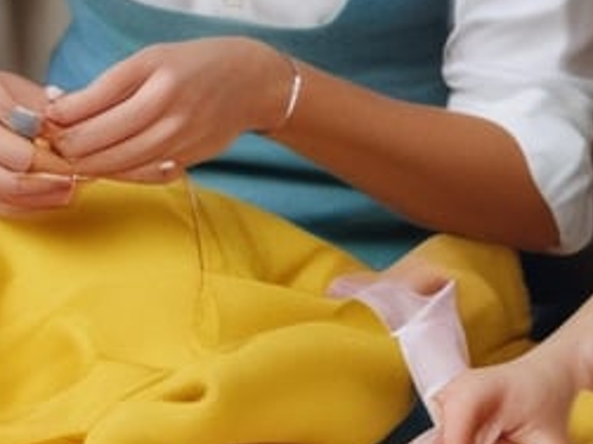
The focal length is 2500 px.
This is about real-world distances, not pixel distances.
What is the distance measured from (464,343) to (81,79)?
44 centimetres

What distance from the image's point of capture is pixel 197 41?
1.54 m

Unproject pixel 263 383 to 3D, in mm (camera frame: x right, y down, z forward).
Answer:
(-18, 90, 1396)

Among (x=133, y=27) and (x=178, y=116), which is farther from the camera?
(x=133, y=27)

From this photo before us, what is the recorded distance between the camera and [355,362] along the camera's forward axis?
4.78 feet

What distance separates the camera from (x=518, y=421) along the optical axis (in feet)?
4.50

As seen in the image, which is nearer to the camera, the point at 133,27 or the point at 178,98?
the point at 178,98

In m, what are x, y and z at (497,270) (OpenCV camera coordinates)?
(0.13, 0.03, 1.69)

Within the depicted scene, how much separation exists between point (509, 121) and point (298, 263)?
0.18 m

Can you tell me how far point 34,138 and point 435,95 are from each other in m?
0.37

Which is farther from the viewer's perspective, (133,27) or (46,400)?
(133,27)

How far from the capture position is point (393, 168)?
1.64 m

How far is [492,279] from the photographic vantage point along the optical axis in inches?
66.1

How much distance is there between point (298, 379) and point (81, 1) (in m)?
0.50

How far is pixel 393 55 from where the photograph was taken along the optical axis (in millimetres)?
1769

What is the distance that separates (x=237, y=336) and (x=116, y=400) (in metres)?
0.10

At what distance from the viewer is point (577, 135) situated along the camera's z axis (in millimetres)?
1724

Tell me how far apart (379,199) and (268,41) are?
14 centimetres

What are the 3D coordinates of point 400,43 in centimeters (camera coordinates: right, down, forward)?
(7, -13, 176)

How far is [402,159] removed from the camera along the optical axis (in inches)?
64.3

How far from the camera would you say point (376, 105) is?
5.36 feet
